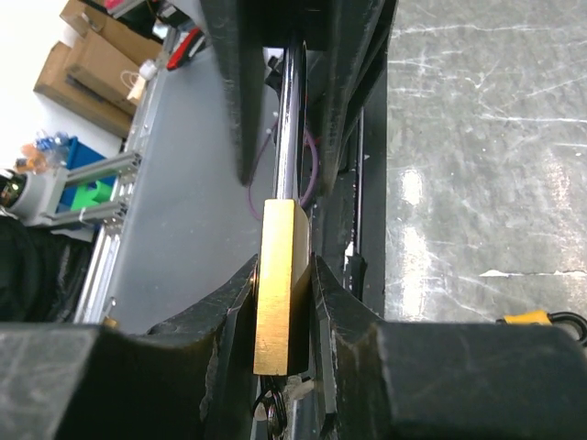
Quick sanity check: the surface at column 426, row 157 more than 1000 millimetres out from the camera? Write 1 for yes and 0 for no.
0
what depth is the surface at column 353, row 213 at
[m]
0.478
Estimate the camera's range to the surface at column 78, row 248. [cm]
91.5
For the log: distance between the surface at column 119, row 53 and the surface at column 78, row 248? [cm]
176.2
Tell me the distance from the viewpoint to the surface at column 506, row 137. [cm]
41.2
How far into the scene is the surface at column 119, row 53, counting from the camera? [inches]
86.3
